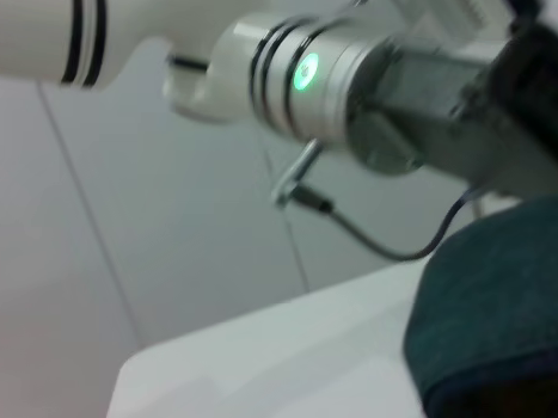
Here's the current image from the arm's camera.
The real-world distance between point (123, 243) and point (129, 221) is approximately four centimetres.
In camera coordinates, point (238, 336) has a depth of sixty-three centimetres.
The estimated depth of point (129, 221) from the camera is one hundred thirty-one centimetres.
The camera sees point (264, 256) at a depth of one hundred thirty-four centimetres.
